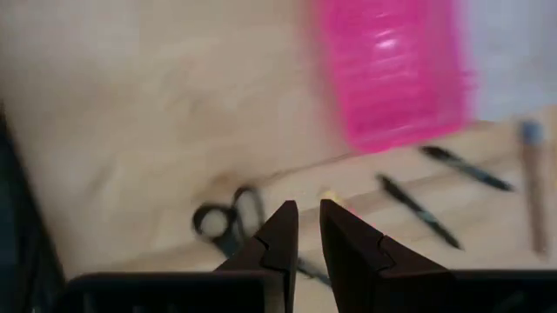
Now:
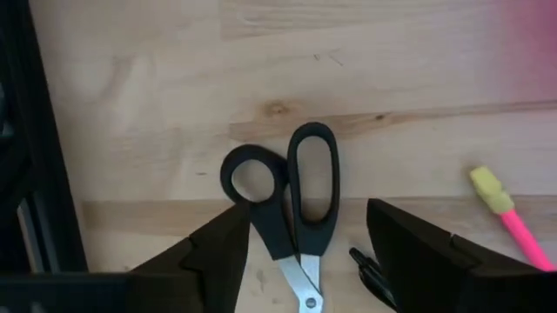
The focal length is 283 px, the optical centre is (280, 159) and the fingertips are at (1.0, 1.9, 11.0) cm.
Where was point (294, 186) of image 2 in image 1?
[240, 222]
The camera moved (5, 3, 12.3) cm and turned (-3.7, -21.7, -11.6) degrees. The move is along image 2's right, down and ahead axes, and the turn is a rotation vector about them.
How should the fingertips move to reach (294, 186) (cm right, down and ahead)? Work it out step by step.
Match in image 1: (240, 222)
Lens distortion: small
With the camera's turn undone = (240, 222) rotated by (3.7, 21.7, 11.6) degrees = (338, 205)
Shift in x = 338 - 294 = 44 px
Pixels from centre = 338 - 280 = 58 px
Depth = (focal length * move right - pixels from centre * move ahead) / shift = (283 * 5 - 58 * 12.3) / 44 = (1415 - 713.4) / 44 = 701.6 / 44 = 15.9 cm
Right of the camera = (x - centre x) * depth / focal length = (294 - 280) * 15.9 / 283 = 0.8 cm
Down from the camera = (y - centre y) * depth / focal length = (186 - 159) * 15.9 / 283 = 1.5 cm
From the fingertips = (right, down, depth) - fingertips = (0.8, 1.5, 15.9) - (1.0, 1.9, 11.0) = (-0.2, -0.4, 4.9) cm
If I closed now, would that point be between the fingertips? no
